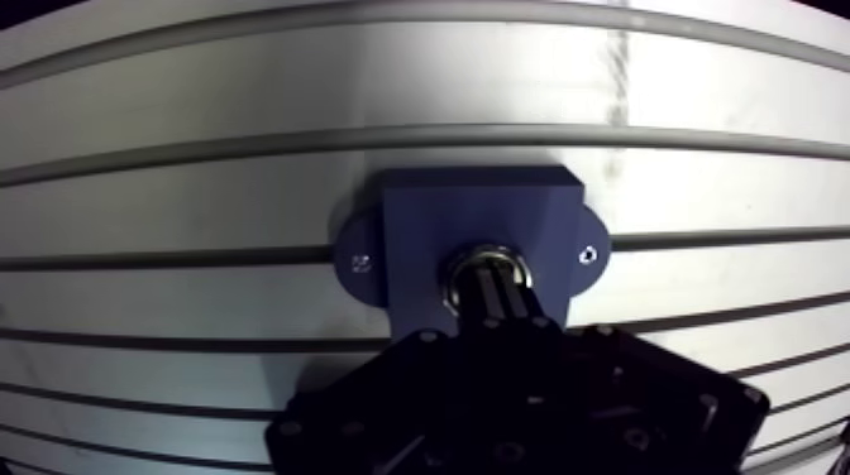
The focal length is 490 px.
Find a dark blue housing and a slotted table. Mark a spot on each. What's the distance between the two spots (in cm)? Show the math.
Dark blue housing: at (418, 215), depth ≈ 17.6 cm
Slotted table: at (708, 102), depth ≈ 17.9 cm
Gap in the image plane ≈ 14.0 cm
Depth gap = 17.9 - 17.6 = 0.3 cm
Distance = sqrt(gap in the image plane^2 + depth gap^2) = sqrt(14.0^2 + 0.3^2) = 14.0 cm
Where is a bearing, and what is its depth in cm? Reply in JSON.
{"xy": [472, 257], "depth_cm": 17.7}
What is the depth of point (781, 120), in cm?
18.1
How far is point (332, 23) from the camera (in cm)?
17.1
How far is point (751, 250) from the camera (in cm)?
21.2
